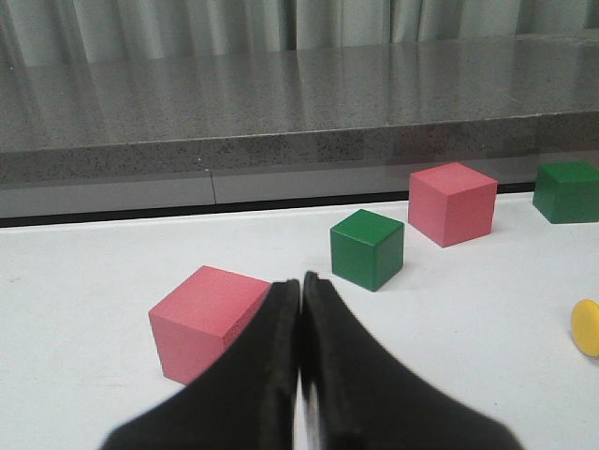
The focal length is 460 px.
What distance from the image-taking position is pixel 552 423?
0.277m

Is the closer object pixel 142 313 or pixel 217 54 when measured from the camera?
pixel 142 313

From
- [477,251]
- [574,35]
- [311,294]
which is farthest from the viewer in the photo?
[574,35]

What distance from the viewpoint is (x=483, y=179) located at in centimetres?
45.2

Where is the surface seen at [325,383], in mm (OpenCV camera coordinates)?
(4, 29, 75)

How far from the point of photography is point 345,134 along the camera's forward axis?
0.504m

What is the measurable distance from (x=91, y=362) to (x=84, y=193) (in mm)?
250

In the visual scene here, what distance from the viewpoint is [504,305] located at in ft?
1.225

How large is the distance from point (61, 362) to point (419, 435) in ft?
1.188

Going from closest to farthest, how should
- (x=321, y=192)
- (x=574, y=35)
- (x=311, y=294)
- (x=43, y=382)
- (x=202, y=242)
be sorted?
(x=311, y=294) < (x=43, y=382) < (x=202, y=242) < (x=321, y=192) < (x=574, y=35)

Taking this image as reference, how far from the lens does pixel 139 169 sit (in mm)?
517

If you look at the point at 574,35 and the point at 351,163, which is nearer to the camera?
the point at 351,163

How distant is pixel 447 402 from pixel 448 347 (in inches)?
11.63

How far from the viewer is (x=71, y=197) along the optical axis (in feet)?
1.769

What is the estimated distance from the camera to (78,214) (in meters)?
0.551

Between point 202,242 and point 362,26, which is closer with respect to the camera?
point 202,242

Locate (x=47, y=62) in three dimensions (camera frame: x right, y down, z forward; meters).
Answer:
(-0.573, -0.321, 1.049)

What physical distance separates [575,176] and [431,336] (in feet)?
0.826

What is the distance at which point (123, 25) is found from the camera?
105.0cm

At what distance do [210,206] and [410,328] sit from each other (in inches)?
11.52

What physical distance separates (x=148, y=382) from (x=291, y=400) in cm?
28.0

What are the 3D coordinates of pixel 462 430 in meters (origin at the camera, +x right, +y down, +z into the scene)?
(0.020, 0.028, 0.058)

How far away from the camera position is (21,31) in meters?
0.998
